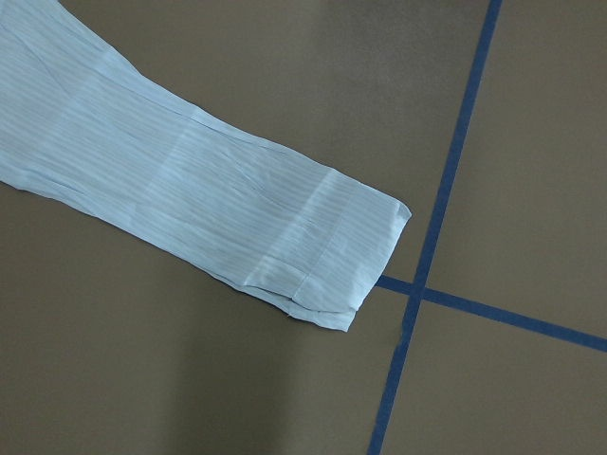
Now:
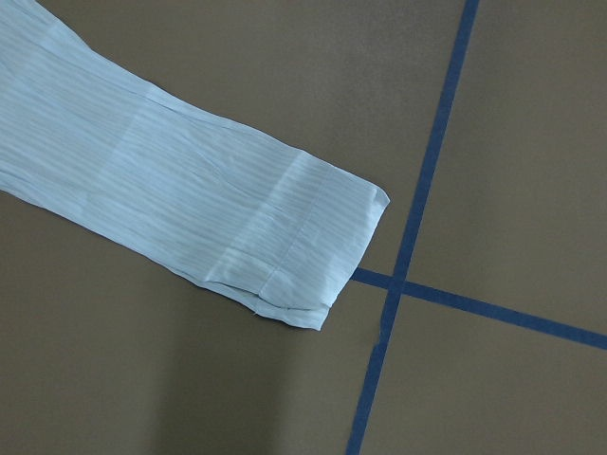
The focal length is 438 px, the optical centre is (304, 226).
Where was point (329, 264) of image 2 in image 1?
[356, 272]
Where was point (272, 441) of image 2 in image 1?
[303, 433]
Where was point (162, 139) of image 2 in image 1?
[205, 156]
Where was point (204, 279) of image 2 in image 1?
[242, 283]
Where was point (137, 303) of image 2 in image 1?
[181, 305]
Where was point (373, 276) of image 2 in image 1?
[395, 283]
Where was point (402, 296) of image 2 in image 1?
[422, 301]
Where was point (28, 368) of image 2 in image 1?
[79, 363]
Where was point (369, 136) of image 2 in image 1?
[392, 156]
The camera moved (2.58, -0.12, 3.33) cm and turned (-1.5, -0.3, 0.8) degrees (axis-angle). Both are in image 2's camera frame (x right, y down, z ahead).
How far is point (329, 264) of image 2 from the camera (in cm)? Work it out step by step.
In image 1: (356, 272)
Lens distortion: small
Corrected for the turn = (356, 272) rotated by (1.5, 0.3, -0.8) degrees = (359, 260)
Shift in x = 359 − 329 = 30 px
Pixels from centre = 359 − 304 = 55 px
Depth = (focal length × move right − pixels from centre × move ahead) / shift = (438 × 2.58 − 55 × 3.33) / 30 = (1130.04 − 183.15) / 30 = 946.89 / 30 = 31.6 cm
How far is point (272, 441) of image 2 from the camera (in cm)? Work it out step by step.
In image 1: (303, 433)
Lens distortion: small
Corrected for the turn = (303, 433) rotated by (1.5, 0.3, -0.8) degrees = (308, 419)
Shift in x = 308 − 272 = 36 px
Pixels from centre = 308 − 304 = 4 px
Depth = (focal length × move right − pixels from centre × move ahead) / shift = (438 × 2.58 − 4 × 3.33) / 36 = (1130.04 − 13.32) / 36 = 1116.72 / 36 = 31.0 cm
